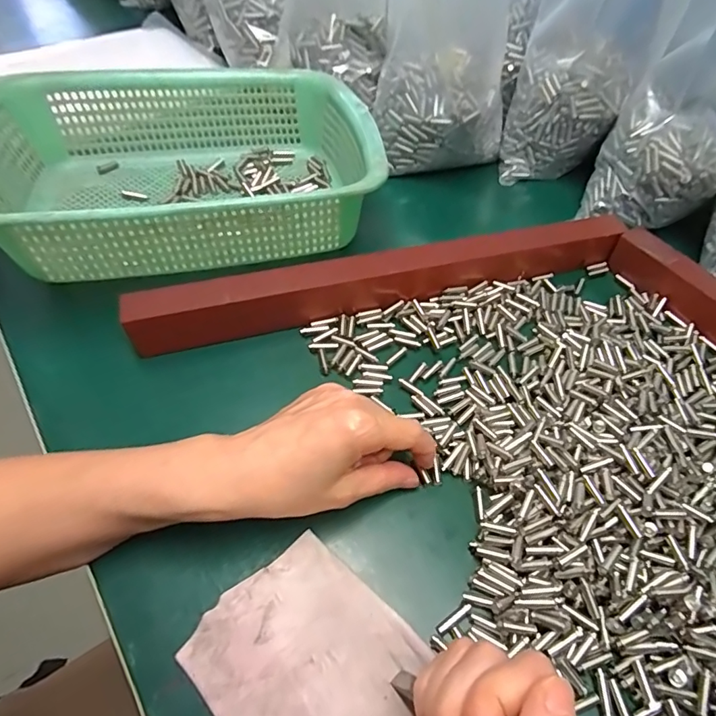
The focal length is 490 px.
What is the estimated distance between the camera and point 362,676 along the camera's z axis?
0.785 ft

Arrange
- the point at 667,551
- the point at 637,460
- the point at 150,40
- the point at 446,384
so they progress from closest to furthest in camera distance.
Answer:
the point at 667,551, the point at 637,460, the point at 446,384, the point at 150,40

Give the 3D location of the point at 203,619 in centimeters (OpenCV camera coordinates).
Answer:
(-7.6, 13.3, 25.8)

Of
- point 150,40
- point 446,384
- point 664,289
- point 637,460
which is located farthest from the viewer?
point 150,40

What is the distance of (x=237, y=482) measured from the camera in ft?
0.83

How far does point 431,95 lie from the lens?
1.484 feet

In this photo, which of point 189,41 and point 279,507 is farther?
point 189,41

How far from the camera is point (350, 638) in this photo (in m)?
0.25

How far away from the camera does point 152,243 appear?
1.211 feet

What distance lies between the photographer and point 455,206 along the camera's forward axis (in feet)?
1.76

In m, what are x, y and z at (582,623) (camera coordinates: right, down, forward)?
(0.119, 0.140, 0.238)

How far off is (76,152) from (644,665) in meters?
0.59

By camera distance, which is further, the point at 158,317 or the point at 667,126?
the point at 667,126

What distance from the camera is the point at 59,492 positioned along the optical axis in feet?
0.87

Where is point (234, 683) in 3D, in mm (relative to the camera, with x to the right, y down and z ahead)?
(-57, 157, 241)

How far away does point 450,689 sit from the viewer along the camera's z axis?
172 mm

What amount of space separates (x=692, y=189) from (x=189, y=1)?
63.7 centimetres

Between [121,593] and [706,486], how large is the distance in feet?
1.13

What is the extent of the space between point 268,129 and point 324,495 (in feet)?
1.32

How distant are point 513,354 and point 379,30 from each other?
357mm

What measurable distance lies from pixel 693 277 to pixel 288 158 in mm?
399

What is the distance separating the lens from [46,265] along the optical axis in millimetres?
371

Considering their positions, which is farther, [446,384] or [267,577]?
[446,384]
